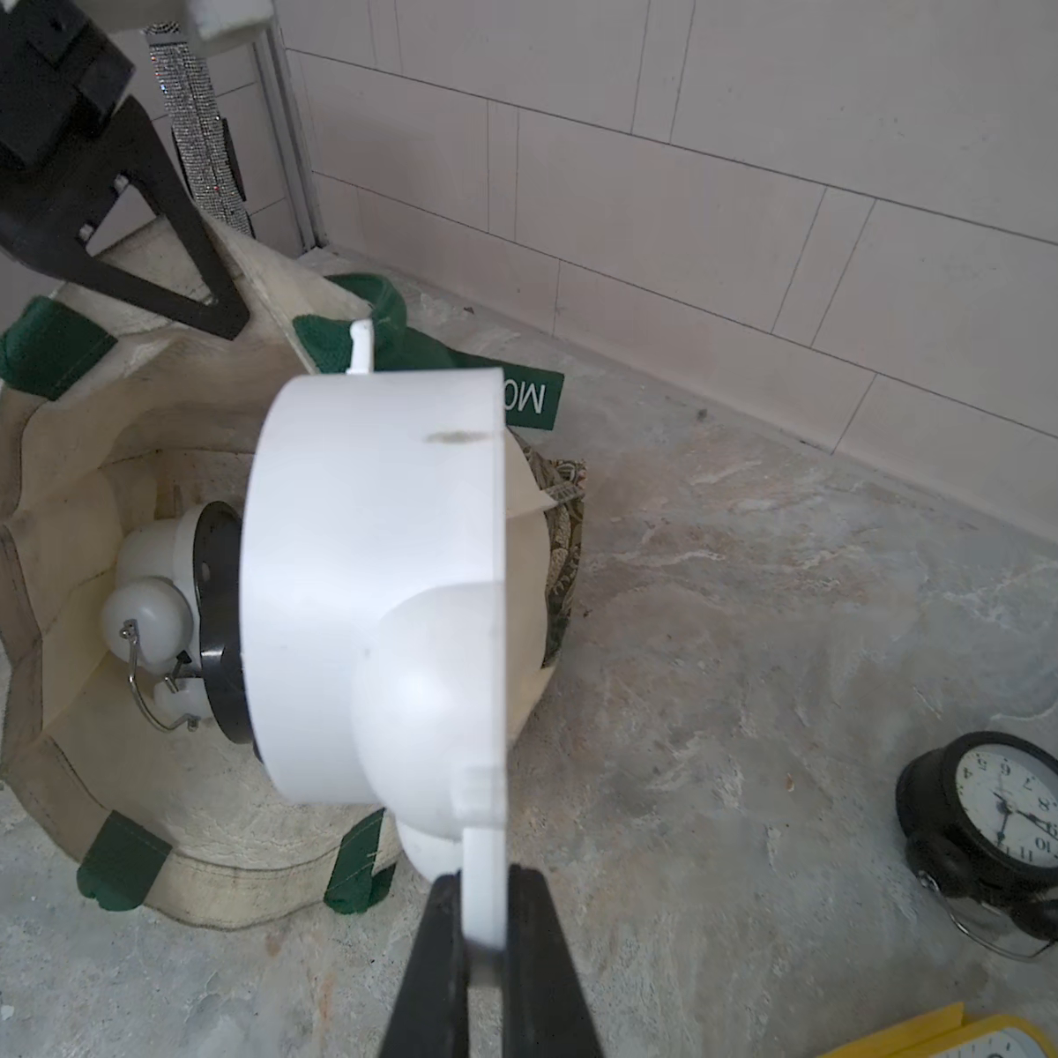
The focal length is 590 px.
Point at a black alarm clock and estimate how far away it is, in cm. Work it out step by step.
Location: (999, 821)
Edges: (970, 899), (1045, 752)
Span in pixels = √((1045 − 970)² + (899 − 752)²) = 165 px
Real span ≈ 9.5 cm
Depth = focal length × real span ÷ span in pixels = 590 × 9.5 ÷ 165 = 34.0 cm
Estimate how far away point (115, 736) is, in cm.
35.5
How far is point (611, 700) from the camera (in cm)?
43.4
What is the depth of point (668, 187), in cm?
55.3
